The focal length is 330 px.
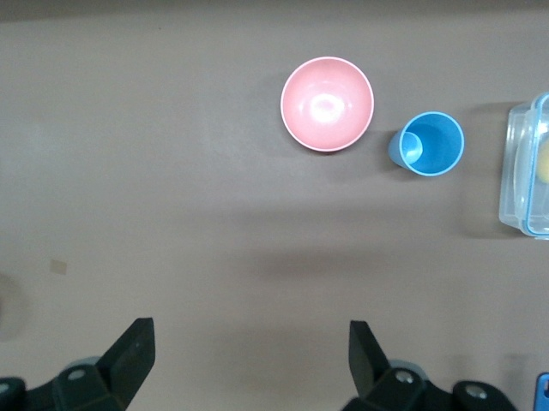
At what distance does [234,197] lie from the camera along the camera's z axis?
559 mm

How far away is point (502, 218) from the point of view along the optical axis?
53.3 cm

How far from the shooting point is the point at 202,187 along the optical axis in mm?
560

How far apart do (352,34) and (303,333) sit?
50.3 centimetres

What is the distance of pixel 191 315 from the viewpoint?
58.8 centimetres

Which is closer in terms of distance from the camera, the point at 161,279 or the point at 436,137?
the point at 436,137

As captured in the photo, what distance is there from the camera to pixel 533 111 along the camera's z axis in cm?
45.8

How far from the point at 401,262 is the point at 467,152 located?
208mm

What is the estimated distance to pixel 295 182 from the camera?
551 mm

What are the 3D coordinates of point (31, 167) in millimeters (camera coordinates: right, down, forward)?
(-427, -69, 571)

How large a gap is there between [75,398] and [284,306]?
50.2 cm

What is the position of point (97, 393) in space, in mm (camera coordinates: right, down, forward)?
(-53, 55, 96)

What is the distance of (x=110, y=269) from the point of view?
586mm

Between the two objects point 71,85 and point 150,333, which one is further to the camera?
point 71,85

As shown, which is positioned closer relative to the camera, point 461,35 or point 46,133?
point 461,35

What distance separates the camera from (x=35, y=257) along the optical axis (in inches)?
23.26

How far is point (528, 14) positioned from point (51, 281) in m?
0.905

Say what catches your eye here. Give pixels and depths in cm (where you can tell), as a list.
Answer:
- clear container (525, 167)
- blue cup (428, 143): 50.6 cm
- pink bowl (326, 104): 52.3 cm
